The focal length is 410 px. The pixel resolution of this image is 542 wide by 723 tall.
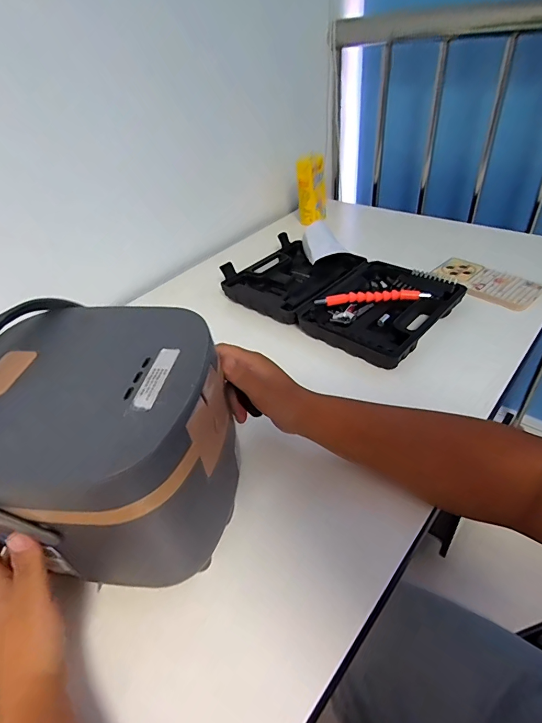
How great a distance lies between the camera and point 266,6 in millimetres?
942

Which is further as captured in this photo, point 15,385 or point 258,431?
point 258,431

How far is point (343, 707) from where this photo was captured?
1.658 feet

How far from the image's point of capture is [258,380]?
379 mm

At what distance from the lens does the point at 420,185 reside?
1.08 metres

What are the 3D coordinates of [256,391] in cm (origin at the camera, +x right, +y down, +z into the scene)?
(-1.4, 2.7, 36.9)

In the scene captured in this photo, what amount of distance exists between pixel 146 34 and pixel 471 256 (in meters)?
0.97

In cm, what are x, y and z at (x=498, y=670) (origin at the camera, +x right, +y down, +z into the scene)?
(23.5, 31.9, 41.8)

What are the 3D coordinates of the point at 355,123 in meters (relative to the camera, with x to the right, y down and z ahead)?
(0.241, -0.679, 1.158)

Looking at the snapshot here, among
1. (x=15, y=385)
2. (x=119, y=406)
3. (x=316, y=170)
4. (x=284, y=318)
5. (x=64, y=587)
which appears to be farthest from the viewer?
(x=316, y=170)

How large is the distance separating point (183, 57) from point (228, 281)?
684mm

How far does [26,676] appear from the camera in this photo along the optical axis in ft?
0.85

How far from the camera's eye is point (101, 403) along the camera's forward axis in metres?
0.27

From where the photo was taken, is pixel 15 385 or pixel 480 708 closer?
pixel 15 385

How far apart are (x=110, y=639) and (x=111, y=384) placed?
22.1 centimetres

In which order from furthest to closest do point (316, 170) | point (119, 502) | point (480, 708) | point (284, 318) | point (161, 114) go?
point (161, 114), point (316, 170), point (284, 318), point (480, 708), point (119, 502)

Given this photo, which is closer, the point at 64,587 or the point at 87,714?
the point at 87,714

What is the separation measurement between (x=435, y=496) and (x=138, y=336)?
29.8cm

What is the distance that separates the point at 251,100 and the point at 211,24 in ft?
0.64

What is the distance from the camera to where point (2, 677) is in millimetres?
260

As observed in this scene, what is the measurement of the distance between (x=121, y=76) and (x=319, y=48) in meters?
0.52

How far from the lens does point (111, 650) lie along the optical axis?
330mm

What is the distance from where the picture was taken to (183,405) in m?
0.27
